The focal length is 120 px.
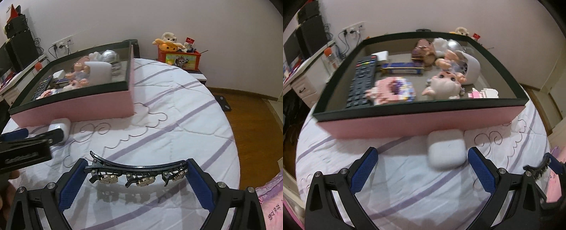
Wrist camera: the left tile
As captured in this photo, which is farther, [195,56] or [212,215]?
[195,56]

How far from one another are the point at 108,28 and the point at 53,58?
648 mm

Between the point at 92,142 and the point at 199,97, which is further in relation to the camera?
the point at 199,97

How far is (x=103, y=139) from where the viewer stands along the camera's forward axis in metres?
0.154

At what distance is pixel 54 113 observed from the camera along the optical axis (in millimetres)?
163

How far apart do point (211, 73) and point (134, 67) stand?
1.244 m

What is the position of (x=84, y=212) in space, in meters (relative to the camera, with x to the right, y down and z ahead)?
(-0.060, 0.102, 0.088)

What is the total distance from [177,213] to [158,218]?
19 millimetres

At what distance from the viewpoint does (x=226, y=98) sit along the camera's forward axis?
127.9cm

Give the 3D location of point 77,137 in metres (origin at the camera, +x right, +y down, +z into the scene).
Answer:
(-0.092, 0.031, 0.158)

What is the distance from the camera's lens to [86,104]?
0.157 m

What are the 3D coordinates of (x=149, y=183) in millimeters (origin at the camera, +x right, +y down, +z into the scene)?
(8, 58, 93)

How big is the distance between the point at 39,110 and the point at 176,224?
249 millimetres

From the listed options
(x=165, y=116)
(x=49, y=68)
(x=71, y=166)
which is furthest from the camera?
(x=49, y=68)

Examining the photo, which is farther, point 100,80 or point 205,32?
point 205,32

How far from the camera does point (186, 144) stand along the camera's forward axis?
0.460ft

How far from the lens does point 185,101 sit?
0.628 ft

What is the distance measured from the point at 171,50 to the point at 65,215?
38.01 inches

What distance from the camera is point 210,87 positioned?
1304 millimetres

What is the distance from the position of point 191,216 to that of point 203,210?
0.014 m

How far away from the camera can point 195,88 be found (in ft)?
0.703

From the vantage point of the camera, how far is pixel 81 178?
0.084 metres

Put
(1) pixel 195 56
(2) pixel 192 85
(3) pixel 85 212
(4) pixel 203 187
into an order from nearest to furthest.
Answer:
(4) pixel 203 187 → (3) pixel 85 212 → (2) pixel 192 85 → (1) pixel 195 56
